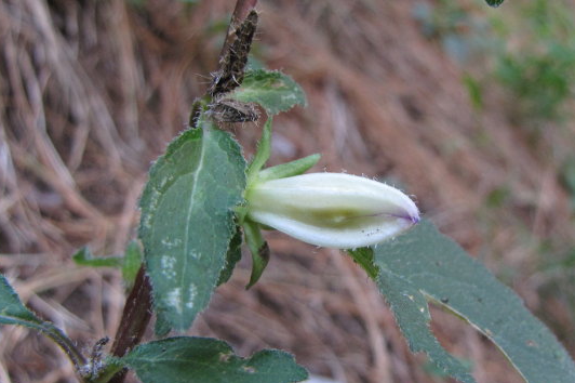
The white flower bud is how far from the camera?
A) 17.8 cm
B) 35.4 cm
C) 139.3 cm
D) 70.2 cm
A)

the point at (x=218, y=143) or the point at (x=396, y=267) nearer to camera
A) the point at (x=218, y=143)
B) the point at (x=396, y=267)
A)

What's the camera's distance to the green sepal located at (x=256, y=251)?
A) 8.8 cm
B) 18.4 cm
B)

